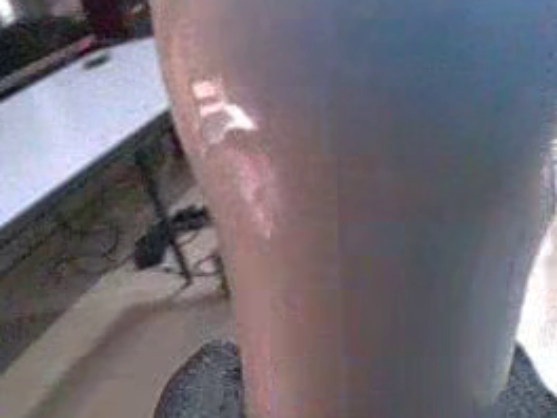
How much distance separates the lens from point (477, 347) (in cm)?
5.7

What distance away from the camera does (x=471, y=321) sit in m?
0.057

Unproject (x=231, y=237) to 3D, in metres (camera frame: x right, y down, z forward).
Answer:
(-0.003, 0.002, 0.059)

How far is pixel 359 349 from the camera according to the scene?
0.056m

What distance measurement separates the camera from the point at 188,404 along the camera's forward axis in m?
0.075

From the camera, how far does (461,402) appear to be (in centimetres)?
5.8

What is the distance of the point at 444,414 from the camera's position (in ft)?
0.189

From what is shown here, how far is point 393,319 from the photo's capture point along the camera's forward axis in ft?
0.182

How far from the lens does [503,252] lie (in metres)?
0.058

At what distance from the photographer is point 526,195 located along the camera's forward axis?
0.059 m
